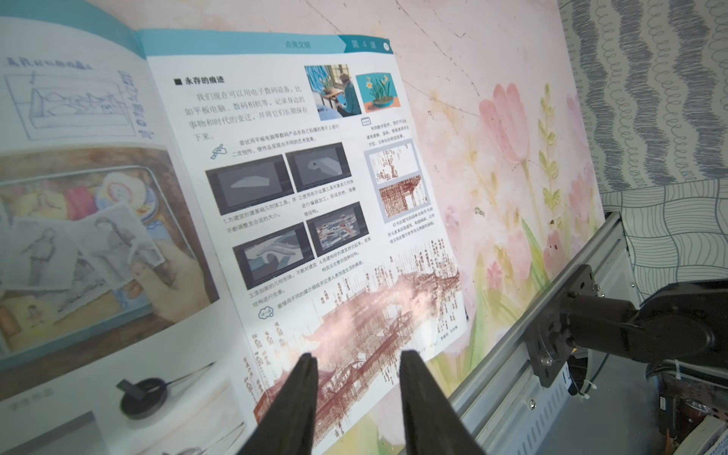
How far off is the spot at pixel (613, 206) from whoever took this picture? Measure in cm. about 48.5 centimeters
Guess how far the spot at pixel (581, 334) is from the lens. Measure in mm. about 304 millimeters
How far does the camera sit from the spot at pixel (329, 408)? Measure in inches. about 6.8 inches
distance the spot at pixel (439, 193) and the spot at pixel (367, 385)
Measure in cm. about 16.5 centimeters
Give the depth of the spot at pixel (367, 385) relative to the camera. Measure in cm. about 18.9 centimeters
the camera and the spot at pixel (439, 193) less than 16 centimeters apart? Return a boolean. false
